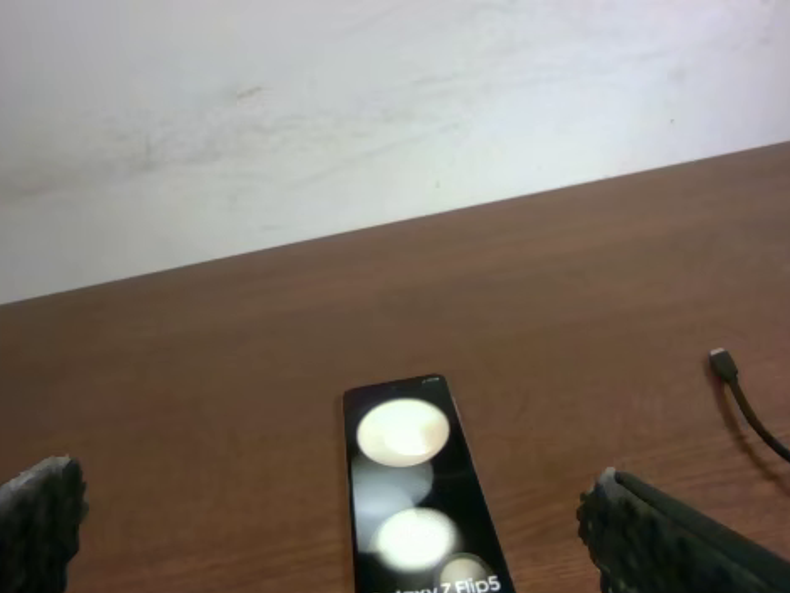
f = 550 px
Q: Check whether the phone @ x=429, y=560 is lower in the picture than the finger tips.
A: Yes.
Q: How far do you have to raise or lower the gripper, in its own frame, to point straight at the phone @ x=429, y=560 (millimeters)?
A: Shift 152 mm down.
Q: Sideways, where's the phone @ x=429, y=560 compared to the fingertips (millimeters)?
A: Close to 41 mm to the right.
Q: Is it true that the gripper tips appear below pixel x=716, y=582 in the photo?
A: No.
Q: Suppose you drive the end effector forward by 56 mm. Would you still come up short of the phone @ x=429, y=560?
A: yes
